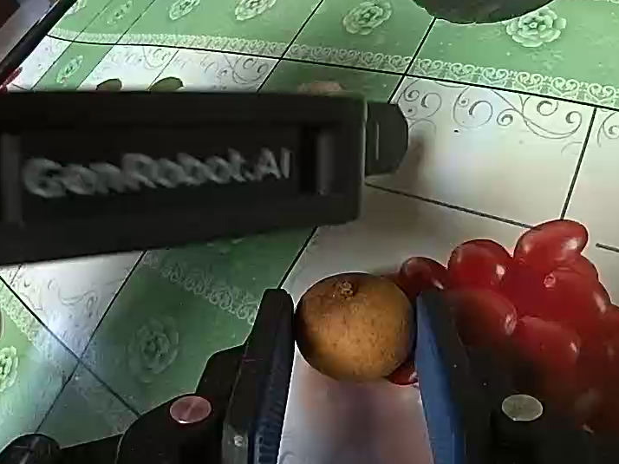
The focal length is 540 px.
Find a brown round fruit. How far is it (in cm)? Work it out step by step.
Position in the image: (355, 324)
Opposite edges: (355, 273), (355, 381)
Size in the image = 381 - 273 = 108 px
Real size: about 2.4 cm
Depth = focal length * real size / size in the image = 540 * 2.4 / 108 = 12.0 cm
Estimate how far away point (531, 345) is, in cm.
11.7
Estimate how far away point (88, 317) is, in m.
0.172
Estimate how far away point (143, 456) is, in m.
0.066
